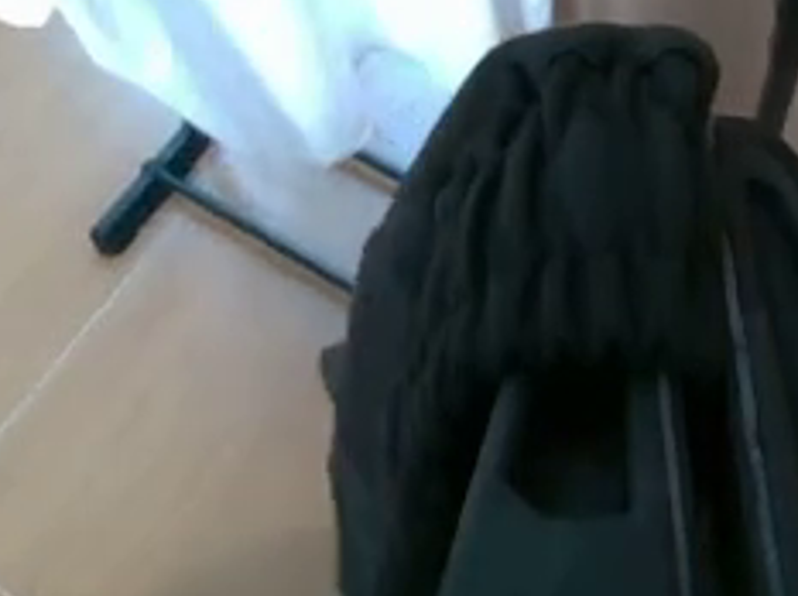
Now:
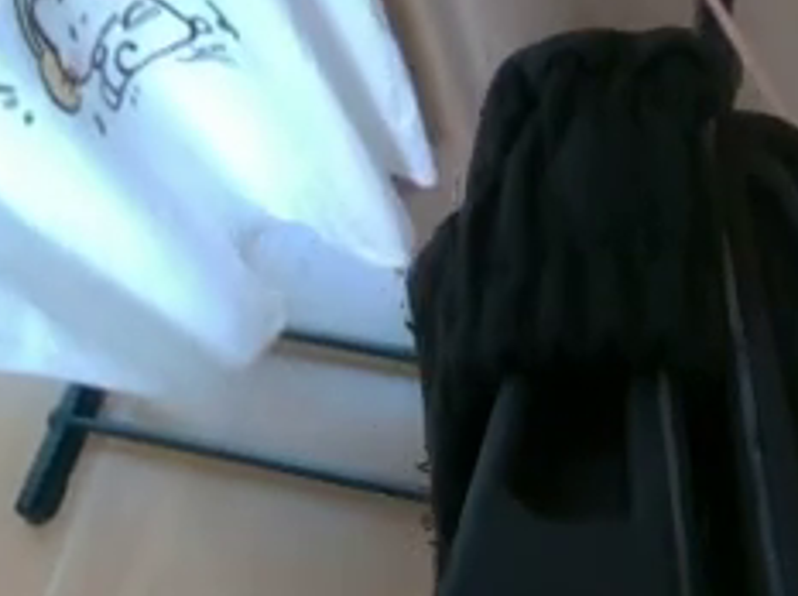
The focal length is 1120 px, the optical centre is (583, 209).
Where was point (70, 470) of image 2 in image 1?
[147, 218]
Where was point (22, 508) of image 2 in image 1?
[96, 236]
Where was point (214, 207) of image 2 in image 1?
[341, 10]
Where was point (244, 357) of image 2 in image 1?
[326, 158]
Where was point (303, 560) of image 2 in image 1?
[322, 363]
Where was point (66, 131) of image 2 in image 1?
out of view
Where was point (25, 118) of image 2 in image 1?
out of view
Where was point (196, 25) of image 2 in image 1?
out of view
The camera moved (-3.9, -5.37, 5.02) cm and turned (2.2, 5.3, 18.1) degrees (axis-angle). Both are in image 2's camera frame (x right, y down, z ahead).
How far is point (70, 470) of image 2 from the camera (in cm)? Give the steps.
Same point in image 1: (147, 218)
Lens distortion: small
With the camera's turn undone = (147, 218) rotated by (-2.2, -5.3, -18.1) degrees = (56, 419)
Shift in y = 419 - 470 = -51 px
Pixels from centre = 419 - 209 = 210 px
Depth = (focal length * move down - pixels from centre * move ahead) / shift = (1120 * (-5.37) - 210 * 5.02) / (-51) = (-6014.4 - 1054.2) / (-51) = -7068.6 / (-51) = 138.6 cm
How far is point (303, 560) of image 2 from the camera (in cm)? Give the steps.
Same point in image 1: (322, 363)
Lens distortion: small
With the camera's turn undone = (322, 363) rotated by (-2.2, -5.3, -18.1) degrees = (280, 503)
Shift in y = 503 - 560 = -57 px
Pixels from centre = 503 - 209 = 294 px
Depth = (focal length * move down - pixels from centre * move ahead) / shift = (1120 * (-5.37) - 294 * 5.02) / (-57) = (-6014.4 - 1475.88) / (-57) = -7490.28 / (-57) = 131.4 cm
